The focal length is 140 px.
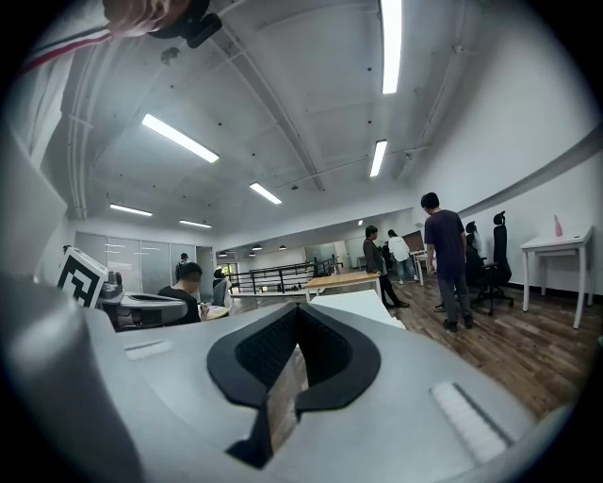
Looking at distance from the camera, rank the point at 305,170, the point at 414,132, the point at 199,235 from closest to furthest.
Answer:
the point at 414,132
the point at 305,170
the point at 199,235

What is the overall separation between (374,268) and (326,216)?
235.2 centimetres

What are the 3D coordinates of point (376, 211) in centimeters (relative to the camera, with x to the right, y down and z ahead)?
(204.8, -59.9, 354.5)

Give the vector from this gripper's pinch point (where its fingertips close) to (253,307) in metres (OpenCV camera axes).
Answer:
(-1.224, 1.879, 3.305)

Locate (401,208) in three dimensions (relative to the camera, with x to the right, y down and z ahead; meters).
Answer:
(2.710, -0.693, 3.300)

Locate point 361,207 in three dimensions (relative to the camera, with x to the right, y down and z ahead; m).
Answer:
(1.680, -0.743, 3.712)

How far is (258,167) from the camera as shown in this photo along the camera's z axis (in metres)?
3.04

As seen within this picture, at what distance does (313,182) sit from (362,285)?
3248 mm

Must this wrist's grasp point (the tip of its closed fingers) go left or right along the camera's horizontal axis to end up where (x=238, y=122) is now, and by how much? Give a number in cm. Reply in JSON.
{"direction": "left", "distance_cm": 99.1}

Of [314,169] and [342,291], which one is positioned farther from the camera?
[342,291]

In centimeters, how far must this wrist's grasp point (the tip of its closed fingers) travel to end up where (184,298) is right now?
112.5

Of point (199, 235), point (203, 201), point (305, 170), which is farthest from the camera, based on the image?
point (199, 235)

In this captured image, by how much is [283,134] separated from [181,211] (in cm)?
434.5

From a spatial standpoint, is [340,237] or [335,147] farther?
[340,237]

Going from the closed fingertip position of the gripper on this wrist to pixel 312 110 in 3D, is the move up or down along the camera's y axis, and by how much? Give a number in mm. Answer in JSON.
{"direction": "up", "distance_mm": 1920}

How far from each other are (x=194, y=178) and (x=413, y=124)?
15.878 feet

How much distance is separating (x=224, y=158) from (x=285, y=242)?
132.75 inches

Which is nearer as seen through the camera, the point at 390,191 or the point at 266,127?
the point at 266,127

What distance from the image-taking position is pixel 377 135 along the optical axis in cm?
220.8

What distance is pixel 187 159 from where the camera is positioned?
7.550 feet

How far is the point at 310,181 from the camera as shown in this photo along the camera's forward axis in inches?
151.30

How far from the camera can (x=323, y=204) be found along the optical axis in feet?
13.50

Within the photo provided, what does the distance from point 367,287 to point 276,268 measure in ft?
9.43

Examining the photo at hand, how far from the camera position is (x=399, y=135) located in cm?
210.9

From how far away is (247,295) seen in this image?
4717mm

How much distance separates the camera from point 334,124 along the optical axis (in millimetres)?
2023

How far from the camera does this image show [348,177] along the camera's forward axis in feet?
12.01
